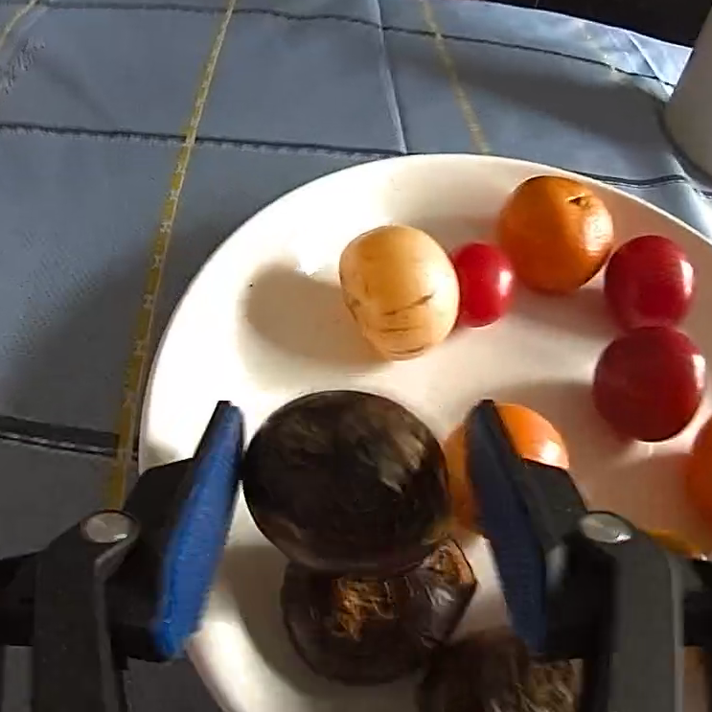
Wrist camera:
With an aperture of 2 inches, is the gripper wide enough for the pale fruit located at (397, 274)? Return a boolean.
=> True
which direction does the orange located at (556, 226) need to be dragged to reach the white oval plate located at (258, 330), right or left?
=> Left.
Along the horizontal axis of the image, is the pale fruit located at (397, 274) left or right of the orange located at (556, 226)?
=> Left.
